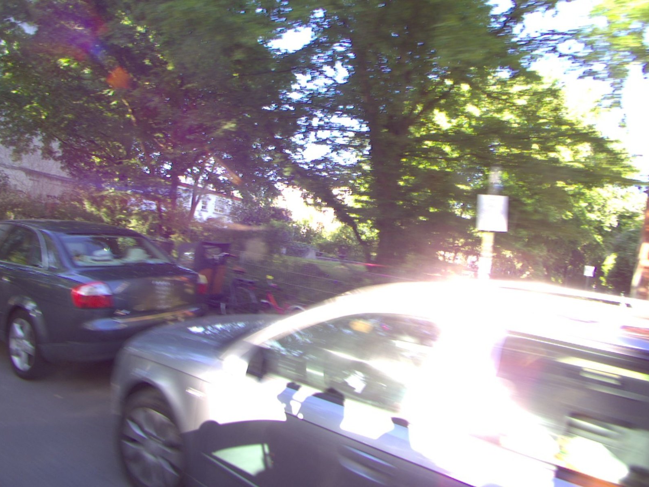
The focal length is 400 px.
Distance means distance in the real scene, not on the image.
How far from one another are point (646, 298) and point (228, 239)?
10219 millimetres

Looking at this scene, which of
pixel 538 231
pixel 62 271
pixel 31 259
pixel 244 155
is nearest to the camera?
pixel 62 271

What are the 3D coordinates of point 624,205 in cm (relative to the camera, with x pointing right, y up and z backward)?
(2249, 271, -3152)

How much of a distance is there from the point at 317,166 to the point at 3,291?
7613 mm

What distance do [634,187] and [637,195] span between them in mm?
116

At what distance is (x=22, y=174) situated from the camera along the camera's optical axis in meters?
27.3

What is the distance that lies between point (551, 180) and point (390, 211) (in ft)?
9.49

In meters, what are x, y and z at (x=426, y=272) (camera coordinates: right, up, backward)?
(1.50, -0.42, -6.02)

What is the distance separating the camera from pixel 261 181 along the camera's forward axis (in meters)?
12.3

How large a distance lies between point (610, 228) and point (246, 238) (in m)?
40.9

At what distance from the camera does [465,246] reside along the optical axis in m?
8.42

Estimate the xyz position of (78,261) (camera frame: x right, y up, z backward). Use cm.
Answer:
(-252, -18, -396)

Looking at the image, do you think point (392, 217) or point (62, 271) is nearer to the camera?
point (62, 271)

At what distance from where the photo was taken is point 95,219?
13.2 m

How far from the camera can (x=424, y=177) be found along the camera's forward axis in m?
8.61

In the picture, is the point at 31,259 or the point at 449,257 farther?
the point at 449,257

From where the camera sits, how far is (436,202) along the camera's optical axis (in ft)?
24.5

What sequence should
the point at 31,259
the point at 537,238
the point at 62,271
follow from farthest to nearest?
the point at 537,238 → the point at 31,259 → the point at 62,271

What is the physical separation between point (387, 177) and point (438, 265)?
2085 millimetres

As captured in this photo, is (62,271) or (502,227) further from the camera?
(502,227)

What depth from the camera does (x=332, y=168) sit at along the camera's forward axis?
35.1 feet

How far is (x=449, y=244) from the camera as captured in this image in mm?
9529

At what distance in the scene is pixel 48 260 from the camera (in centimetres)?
367
